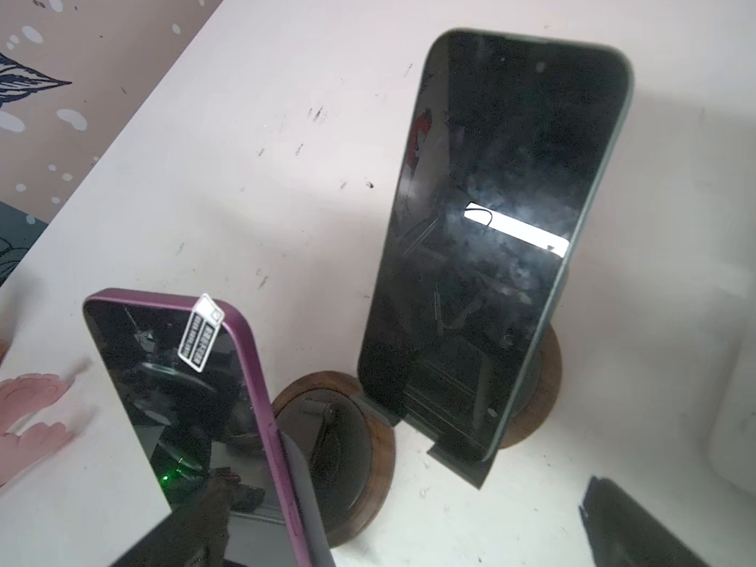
How much lateral travel brings the tool tip in line with the purple-edged phone located at (200, 417)? -> 79 mm left
Advance the TCP 70 mm along its approach direction: would it remain short of the purple-edged phone located at (200, 417)? (yes/no) -> no
